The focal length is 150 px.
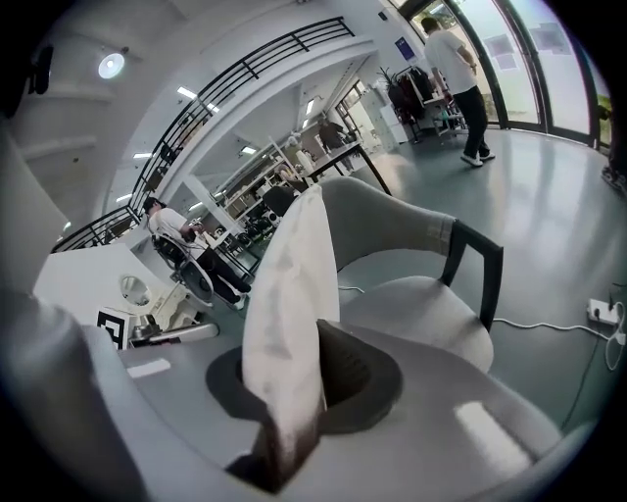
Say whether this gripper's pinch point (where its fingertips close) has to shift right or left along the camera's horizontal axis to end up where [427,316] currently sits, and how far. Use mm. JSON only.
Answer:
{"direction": "right", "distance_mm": 289}

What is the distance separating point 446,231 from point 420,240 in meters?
0.076

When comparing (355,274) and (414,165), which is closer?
(355,274)

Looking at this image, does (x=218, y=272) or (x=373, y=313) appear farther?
(x=218, y=272)

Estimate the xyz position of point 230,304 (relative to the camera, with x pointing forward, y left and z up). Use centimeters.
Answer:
(168.6, 102.5, -72.1)

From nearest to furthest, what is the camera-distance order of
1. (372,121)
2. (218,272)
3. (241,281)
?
(218,272) < (241,281) < (372,121)

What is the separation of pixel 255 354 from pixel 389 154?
401.3cm

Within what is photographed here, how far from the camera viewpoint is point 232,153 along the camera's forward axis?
364.5cm

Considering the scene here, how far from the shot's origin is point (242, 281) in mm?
1732

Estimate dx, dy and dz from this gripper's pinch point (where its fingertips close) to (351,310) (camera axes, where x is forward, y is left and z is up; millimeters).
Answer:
(331, -133, -144)

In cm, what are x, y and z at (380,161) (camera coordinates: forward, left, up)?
(285.1, -155.1, 193.4)

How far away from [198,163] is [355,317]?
13.902 feet

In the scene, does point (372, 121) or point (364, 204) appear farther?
point (372, 121)

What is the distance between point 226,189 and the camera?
11.434 feet

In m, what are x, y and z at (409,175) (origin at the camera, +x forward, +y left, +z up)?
(1.759, -1.395, 1.039)

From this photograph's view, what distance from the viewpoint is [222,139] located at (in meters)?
2.636

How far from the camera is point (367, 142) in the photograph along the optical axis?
3.797 meters

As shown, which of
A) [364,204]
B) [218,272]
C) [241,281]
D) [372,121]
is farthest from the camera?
[372,121]

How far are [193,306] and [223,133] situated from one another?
3596 millimetres

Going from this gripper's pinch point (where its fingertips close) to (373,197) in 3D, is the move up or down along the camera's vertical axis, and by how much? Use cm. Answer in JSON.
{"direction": "up", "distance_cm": 18.2}

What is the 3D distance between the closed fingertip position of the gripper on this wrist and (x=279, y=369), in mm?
42

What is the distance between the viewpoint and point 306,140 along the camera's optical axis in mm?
5242

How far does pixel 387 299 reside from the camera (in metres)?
0.391

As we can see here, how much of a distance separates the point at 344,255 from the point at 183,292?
9.209 feet

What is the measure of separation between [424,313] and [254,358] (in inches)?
15.65

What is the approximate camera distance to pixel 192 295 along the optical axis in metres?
2.131

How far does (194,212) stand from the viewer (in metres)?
4.124
